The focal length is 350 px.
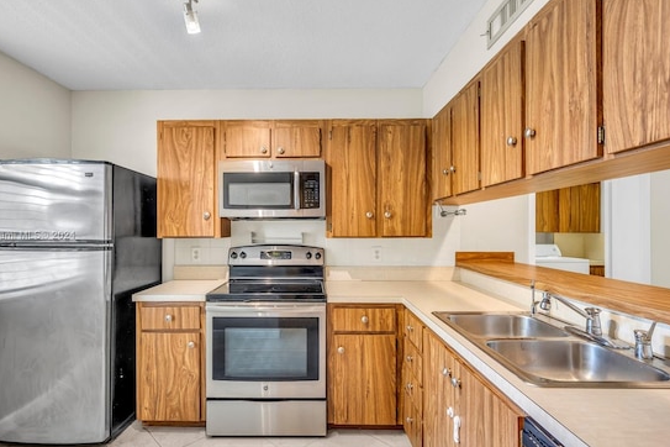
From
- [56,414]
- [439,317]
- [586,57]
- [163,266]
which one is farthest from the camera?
[163,266]

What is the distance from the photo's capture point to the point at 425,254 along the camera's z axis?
2919 millimetres

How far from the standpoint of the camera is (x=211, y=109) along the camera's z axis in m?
2.90

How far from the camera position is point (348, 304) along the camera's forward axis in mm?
2225

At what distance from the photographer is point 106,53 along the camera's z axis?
89.9 inches

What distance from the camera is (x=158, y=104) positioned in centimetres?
288

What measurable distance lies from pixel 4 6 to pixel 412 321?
9.13 feet

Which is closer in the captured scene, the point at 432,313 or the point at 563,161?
the point at 563,161

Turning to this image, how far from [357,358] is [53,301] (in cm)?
188

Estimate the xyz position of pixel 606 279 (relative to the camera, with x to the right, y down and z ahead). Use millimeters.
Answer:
(1321, 279, 1796)

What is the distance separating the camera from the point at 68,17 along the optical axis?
190cm

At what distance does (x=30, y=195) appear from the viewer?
1990mm

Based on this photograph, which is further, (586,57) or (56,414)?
(56,414)

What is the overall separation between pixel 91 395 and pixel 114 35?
218cm

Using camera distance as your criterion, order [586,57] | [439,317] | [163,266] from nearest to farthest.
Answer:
[586,57], [439,317], [163,266]

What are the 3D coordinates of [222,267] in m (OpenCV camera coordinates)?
(-0.93, 0.36, 2.81)

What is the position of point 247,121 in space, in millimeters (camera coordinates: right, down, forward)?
(-654, -748, 2577)

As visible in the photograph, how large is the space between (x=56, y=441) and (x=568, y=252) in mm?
3238

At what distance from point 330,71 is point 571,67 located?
5.74ft

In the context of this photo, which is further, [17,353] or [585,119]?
[17,353]

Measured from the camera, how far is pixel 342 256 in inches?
114

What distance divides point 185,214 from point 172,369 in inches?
42.4

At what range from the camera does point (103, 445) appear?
201cm
